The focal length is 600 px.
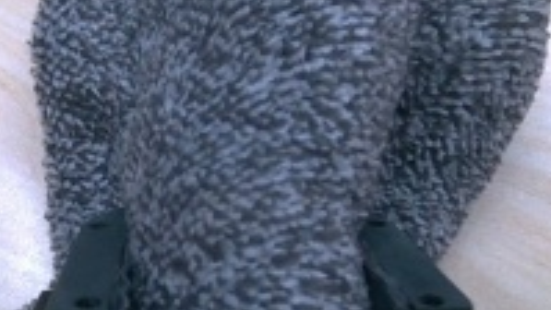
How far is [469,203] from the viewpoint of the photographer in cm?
11.0

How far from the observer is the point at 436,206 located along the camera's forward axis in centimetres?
10.5

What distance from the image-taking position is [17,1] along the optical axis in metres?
0.152

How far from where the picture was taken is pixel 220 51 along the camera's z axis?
9.1cm

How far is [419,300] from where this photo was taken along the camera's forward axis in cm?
7.6

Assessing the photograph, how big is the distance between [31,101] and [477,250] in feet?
0.325

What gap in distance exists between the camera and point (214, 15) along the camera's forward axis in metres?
0.094

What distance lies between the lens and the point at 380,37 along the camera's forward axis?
90 mm

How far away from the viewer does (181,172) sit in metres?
0.085

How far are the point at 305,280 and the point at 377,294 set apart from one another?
11 mm

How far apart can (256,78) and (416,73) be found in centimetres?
3.1

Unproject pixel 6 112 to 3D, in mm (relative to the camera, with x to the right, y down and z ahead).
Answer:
(-61, -10, 132)

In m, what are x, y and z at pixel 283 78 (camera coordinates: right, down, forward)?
(0.001, -0.010, 0.086)

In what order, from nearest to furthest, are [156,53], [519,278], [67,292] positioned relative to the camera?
[67,292] → [156,53] → [519,278]

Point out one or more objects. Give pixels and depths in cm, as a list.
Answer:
- bunched grey cloth (258,167): 8.2 cm

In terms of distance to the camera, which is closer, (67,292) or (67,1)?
(67,292)

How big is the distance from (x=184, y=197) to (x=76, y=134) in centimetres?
3.4

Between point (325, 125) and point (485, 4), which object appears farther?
point (485, 4)
